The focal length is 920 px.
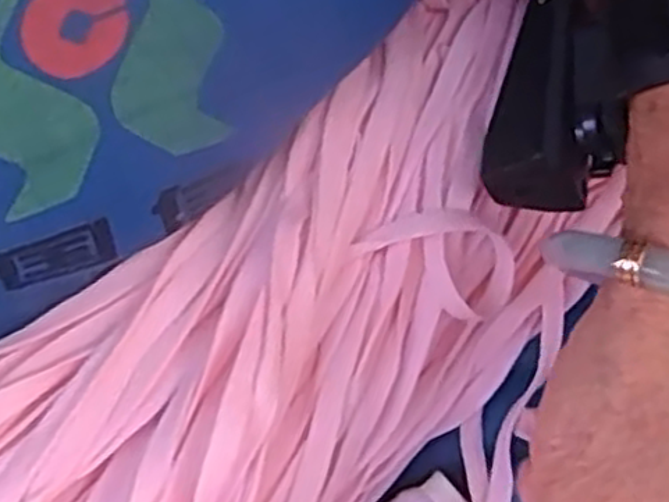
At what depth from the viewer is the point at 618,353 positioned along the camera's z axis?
202 millimetres

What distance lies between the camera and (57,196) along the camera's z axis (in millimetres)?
247

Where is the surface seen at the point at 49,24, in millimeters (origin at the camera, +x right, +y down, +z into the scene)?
(-63, -52, 221)

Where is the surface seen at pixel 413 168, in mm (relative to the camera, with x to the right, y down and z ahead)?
(25, -25, 282)

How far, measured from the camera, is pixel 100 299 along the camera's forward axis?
11.05 inches

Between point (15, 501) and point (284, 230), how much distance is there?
0.321 ft

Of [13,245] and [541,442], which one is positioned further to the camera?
[13,245]

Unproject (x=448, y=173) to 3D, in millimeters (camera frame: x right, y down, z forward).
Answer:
(35, -24, 280)

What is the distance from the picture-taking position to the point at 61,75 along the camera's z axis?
0.757ft

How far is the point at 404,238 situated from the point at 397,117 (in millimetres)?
39

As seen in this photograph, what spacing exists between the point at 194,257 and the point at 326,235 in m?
0.04

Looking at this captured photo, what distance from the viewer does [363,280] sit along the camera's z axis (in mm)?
282

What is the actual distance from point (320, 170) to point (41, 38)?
0.09 m

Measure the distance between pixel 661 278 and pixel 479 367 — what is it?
0.11 m

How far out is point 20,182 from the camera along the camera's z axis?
0.24 metres

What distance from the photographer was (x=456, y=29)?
0.29 m

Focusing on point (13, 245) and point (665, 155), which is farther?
point (13, 245)

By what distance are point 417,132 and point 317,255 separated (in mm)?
51

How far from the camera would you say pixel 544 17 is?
27.1cm

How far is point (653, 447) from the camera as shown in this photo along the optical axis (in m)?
0.20
